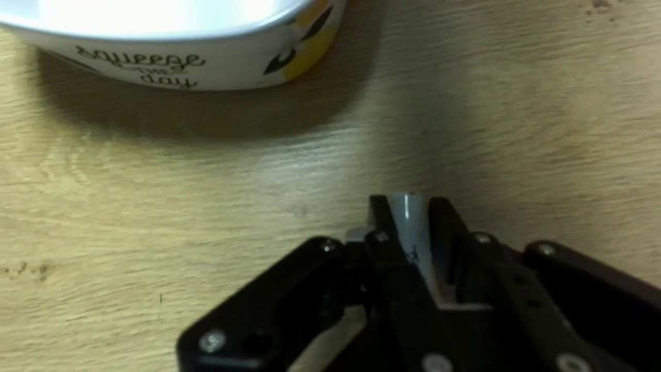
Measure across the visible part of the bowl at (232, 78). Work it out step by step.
Actual size ~ 12.1 cm
Edges: (34, 45), (329, 45)
Size in pixels = 329 - 34 = 295 px
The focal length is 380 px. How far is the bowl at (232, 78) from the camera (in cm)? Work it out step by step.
Distance from the camera = focal length * actual size / size in pixels = 380 * 12.1 / 295 = 15.6 cm
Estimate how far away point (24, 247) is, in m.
0.186
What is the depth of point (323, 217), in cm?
18.1
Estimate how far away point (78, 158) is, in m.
0.191
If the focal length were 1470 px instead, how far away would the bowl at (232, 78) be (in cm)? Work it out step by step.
Distance from the camera = focal length * actual size / size in pixels = 1470 * 12.1 / 295 = 60.3 cm
